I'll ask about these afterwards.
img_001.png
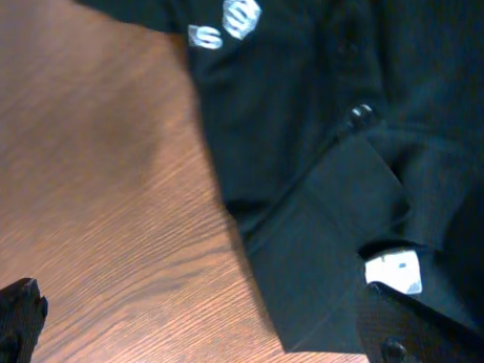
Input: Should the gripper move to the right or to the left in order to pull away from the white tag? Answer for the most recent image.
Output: left
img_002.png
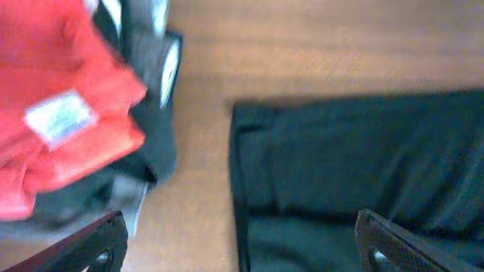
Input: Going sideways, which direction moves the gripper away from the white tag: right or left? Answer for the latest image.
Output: right
